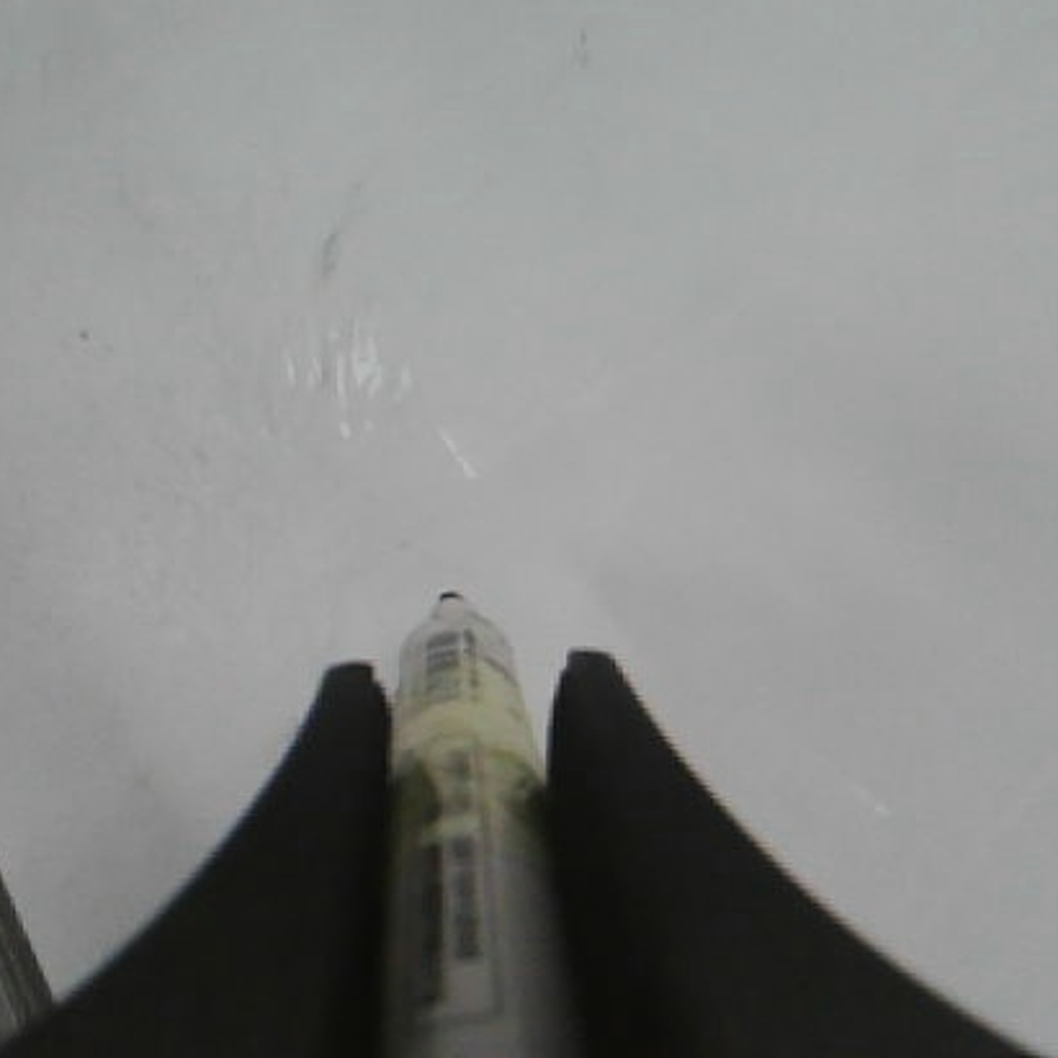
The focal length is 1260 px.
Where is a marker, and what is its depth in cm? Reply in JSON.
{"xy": [456, 714], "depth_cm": 10.5}
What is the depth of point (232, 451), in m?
0.289
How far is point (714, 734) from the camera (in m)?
0.223
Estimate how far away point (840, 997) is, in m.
0.065
